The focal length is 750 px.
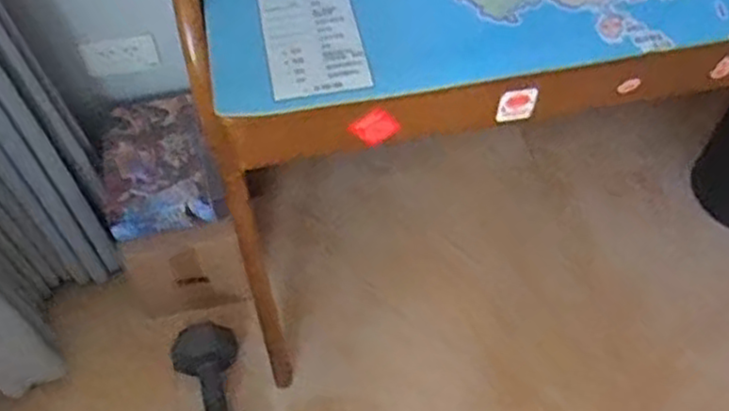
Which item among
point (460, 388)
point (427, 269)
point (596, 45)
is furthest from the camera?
point (427, 269)

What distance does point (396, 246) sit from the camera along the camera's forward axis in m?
1.49

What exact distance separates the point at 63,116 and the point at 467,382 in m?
0.82

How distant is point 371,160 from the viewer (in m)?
1.53

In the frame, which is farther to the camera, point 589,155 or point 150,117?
point 589,155

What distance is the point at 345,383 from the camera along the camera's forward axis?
4.370ft

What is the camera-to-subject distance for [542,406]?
1.29 metres

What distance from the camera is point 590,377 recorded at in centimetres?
139.1

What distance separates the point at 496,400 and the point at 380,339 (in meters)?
0.23

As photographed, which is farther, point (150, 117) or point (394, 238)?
point (394, 238)

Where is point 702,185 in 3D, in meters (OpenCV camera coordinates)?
(0.713, -0.043, 1.573)

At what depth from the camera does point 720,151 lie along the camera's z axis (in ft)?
4.95

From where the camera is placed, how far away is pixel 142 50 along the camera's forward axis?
132.5 centimetres

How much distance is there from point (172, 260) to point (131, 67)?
1.168 ft

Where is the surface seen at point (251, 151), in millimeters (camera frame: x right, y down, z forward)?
(-119, -57, 791)

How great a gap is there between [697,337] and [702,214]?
0.865ft

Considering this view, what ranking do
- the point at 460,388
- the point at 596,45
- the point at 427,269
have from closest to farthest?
the point at 596,45 < the point at 460,388 < the point at 427,269

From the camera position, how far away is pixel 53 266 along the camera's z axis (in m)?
1.39

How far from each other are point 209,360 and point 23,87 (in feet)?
1.79

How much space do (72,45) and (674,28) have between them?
3.175 ft

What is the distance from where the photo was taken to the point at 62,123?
1227 mm

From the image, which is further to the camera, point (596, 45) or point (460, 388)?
point (460, 388)

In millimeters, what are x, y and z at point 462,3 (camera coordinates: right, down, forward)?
(105, -216, 798)
